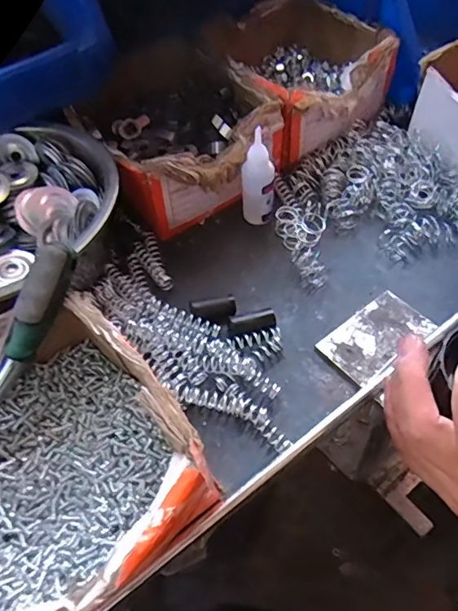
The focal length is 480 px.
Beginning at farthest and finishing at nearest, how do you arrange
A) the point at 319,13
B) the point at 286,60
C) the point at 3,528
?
the point at 286,60 → the point at 319,13 → the point at 3,528

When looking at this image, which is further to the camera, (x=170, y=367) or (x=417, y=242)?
(x=417, y=242)

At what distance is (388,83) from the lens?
0.429m

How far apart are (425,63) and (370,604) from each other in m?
0.735

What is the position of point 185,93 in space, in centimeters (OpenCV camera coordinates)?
(-4.0, -19.7, 44.1)

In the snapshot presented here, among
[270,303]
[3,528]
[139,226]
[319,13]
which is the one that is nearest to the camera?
[3,528]

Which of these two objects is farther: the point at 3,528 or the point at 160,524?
the point at 3,528

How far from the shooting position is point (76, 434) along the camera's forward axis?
0.290m

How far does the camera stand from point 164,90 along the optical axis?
0.439m

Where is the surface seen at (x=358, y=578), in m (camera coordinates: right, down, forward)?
(0.206, 0.432, 0.754)

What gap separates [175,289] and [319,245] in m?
0.119

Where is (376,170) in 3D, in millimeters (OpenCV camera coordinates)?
(124, -113, 399)

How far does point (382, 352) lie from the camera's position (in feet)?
1.048

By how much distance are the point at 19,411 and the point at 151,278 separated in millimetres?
132

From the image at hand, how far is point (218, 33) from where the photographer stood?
464 mm

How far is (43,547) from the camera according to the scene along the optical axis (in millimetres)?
248

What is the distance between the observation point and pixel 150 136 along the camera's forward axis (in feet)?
1.303

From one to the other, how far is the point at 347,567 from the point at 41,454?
0.660 meters

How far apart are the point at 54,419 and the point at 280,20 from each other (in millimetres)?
432

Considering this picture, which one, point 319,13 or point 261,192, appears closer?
point 261,192

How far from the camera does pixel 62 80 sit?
1.188 feet

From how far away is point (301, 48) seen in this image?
492 mm

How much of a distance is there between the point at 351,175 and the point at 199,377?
225 millimetres
